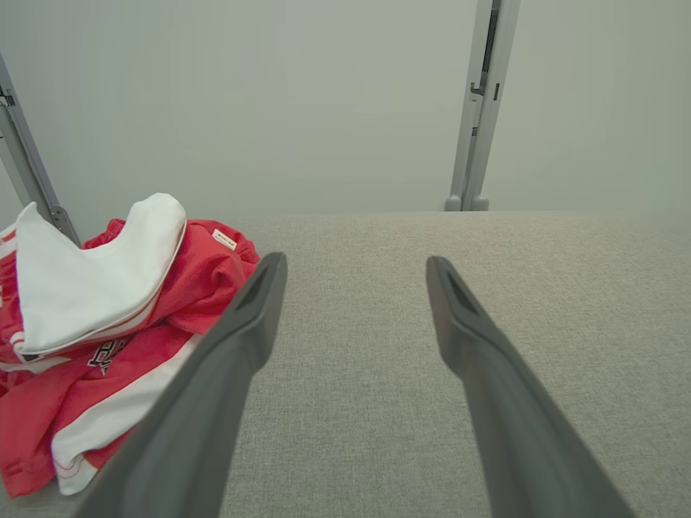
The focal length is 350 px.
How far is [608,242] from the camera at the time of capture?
0.414 meters

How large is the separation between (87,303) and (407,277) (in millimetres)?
262

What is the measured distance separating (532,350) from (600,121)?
77.0 centimetres

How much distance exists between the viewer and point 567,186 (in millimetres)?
863

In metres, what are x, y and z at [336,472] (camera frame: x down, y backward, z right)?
(0.126, -0.209, -0.005)

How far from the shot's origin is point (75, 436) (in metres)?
0.200

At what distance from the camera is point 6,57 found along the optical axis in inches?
26.11

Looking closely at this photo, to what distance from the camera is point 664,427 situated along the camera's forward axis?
0.736 ft

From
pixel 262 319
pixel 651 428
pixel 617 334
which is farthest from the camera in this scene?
pixel 617 334

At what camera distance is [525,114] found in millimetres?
767

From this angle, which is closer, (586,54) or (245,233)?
(245,233)

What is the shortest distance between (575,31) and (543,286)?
660 mm

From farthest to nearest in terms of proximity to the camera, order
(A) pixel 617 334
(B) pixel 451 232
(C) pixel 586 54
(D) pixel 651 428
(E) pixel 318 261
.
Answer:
(C) pixel 586 54, (B) pixel 451 232, (E) pixel 318 261, (A) pixel 617 334, (D) pixel 651 428

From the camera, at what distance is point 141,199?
843 millimetres

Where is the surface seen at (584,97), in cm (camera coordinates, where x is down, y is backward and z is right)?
(-35.8, -74.9, 53.0)

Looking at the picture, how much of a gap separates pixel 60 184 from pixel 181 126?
1.136 ft

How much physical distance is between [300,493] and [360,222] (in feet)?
1.071

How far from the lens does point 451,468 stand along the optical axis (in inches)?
8.25

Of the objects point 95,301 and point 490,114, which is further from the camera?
point 490,114

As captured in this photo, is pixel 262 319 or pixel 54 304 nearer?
pixel 262 319

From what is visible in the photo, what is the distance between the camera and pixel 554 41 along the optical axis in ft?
2.270

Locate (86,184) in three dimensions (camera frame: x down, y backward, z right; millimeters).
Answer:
(-178, -818, -618)

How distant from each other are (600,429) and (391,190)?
0.694m
